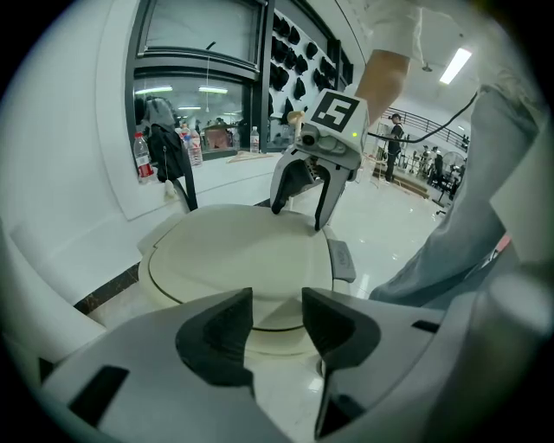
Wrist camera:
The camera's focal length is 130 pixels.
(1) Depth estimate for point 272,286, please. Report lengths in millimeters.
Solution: About 113 mm from the camera.
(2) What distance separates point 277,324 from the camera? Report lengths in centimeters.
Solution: About 9.4 cm.
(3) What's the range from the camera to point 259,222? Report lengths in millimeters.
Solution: Around 169 mm.
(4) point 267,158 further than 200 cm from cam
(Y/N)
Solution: N.
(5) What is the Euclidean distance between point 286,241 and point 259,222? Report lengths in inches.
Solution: ~1.8 in
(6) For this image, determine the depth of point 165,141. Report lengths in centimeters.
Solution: I'd estimate 37.1 cm.
